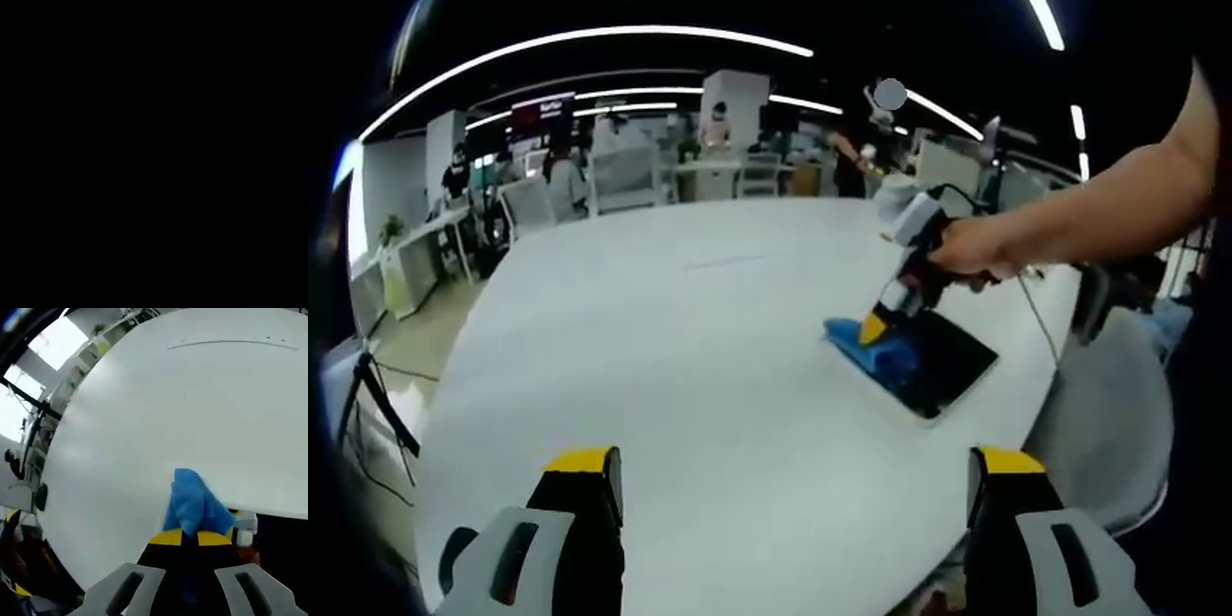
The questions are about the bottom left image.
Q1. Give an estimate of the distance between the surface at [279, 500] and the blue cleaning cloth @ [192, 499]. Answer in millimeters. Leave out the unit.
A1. 87

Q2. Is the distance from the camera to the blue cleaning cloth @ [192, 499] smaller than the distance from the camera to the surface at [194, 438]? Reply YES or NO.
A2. YES.

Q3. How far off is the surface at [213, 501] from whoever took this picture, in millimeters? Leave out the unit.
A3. 103

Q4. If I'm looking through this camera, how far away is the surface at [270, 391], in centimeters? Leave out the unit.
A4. 12.3

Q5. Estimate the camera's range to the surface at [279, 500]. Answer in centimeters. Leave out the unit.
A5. 9.1

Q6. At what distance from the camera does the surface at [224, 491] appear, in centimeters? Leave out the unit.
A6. 12.4

